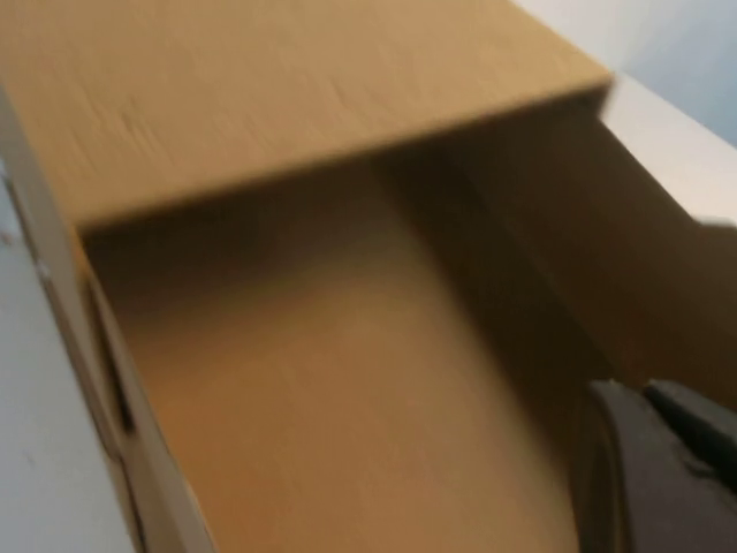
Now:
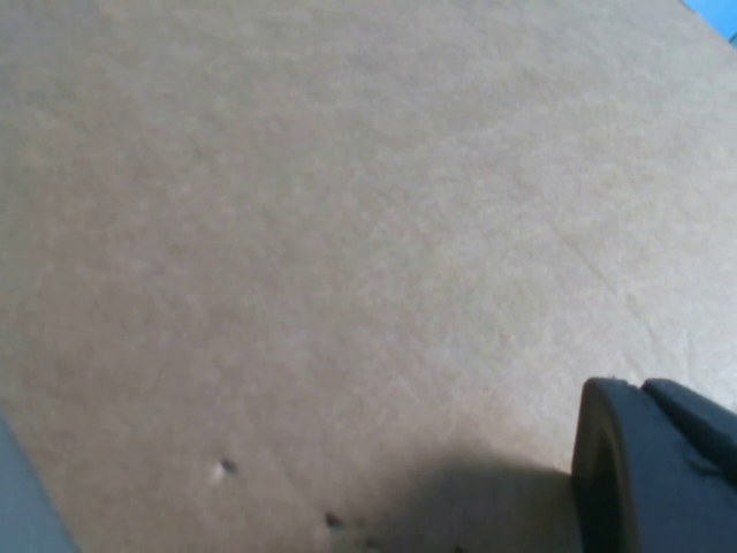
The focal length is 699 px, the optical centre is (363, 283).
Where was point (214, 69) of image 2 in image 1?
[139, 0]
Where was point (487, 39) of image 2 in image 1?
out of view
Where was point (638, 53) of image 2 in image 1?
out of view
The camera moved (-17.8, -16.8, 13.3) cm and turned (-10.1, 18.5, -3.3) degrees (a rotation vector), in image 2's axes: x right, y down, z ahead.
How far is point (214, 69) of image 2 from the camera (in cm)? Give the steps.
In image 1: (139, 0)
Lens distortion: small
Corrected for the turn = (139, 0) rotated by (10.1, -18.5, 3.3) degrees = (-167, -255)
Disparity in x = -167 - 214 = -381 px
Pixels from centre = -167 - 363 = -530 px
Depth = (focal length × move right - pixels from centre × move ahead) / disparity = (699 × (-17.8) - (-530) × 13.3) / (-381) = (-12442.2 - (-7049)) / (-381) = -5393.2 / (-381) = 14.2 cm
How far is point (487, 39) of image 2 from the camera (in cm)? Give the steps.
In image 1: out of view, so can't triangulate
Depth ≈ 19.3 cm
